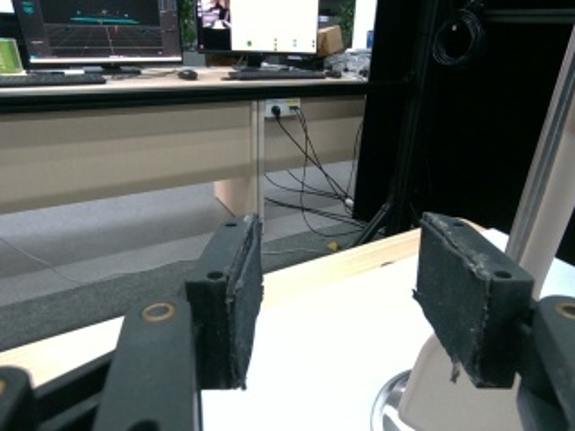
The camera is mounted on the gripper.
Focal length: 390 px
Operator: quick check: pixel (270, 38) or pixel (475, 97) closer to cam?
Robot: pixel (475, 97)
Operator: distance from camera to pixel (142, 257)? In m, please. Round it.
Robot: 1.8m
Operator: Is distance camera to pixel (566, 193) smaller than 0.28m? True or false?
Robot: true
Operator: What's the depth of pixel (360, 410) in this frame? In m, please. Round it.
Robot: 0.4m
